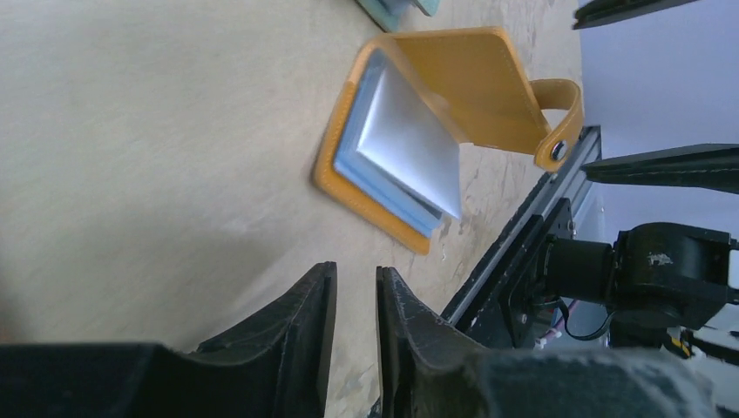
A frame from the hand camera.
The image puts the top sleeve at <410, 148> at a depth of 8.1 inches.
Depth-wise, of pixel <605, 279> and pixel <282, 332>, the nearer is pixel <282, 332>.
From the viewpoint of this photo, pixel <402, 65> is 8.1 inches away.
From the viewpoint of this photo, pixel <303, 185> is 6.9 inches away.
The distance from the camera to pixel <574, 139> is 6.7 inches.
